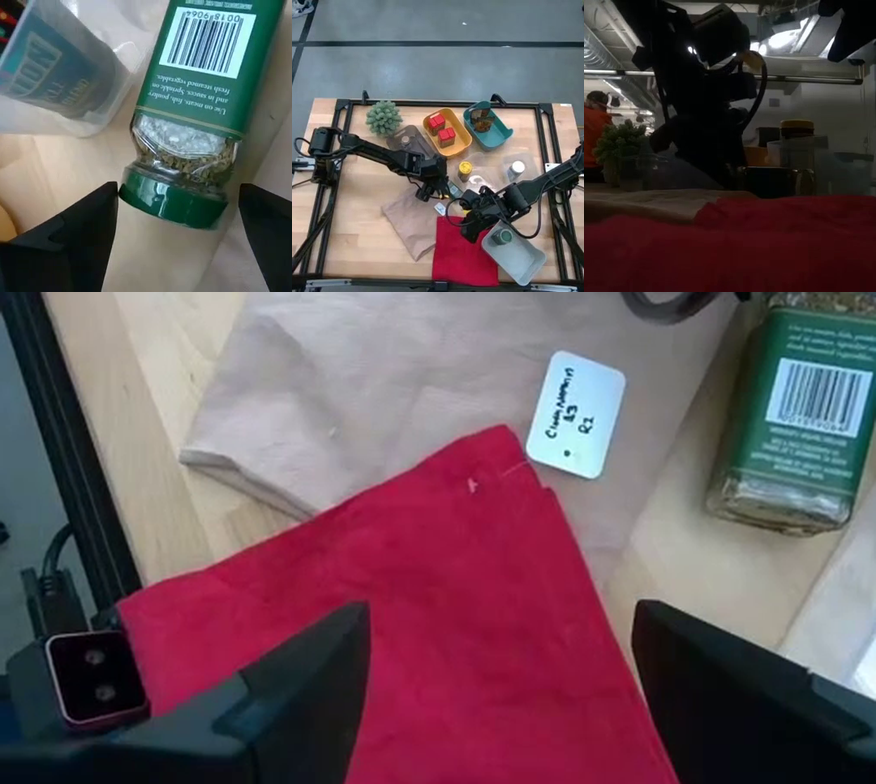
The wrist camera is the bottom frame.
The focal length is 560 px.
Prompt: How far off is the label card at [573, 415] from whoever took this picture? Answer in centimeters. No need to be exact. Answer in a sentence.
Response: In this image, the depth of the label card at [573, 415] is roughly 24 centimeters.

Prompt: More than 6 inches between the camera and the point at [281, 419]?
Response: yes

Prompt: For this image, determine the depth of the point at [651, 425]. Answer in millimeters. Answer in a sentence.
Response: From the lens, the point at [651, 425] is about 240 millimeters away.

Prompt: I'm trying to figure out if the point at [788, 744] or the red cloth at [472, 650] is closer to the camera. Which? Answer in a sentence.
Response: Of the point at [788, 744] and the red cloth at [472, 650], the one in front from the camera's view is the point at [788, 744].

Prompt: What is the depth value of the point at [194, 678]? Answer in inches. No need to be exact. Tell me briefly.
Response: The point at [194, 678] sits 11 inches from the camera.

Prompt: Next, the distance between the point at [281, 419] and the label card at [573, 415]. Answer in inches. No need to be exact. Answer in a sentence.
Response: As the crow flies, the point at [281, 419] to the label card at [573, 415] is 6 inches.

